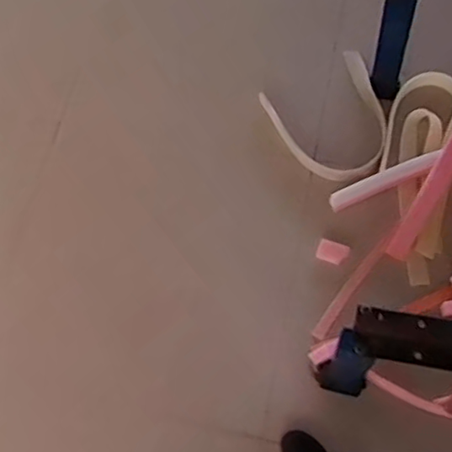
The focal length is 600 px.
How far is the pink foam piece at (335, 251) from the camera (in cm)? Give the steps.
Edge pixels: (317, 246), (348, 256)
Actual span ≈ 8.8 cm
Span in pixels = √((348 - 317)² + (256 - 246)²) = 33 px
Distance = focal length · actual span / span in pixels = 600 · 8.8 / 33 = 160.0 cm
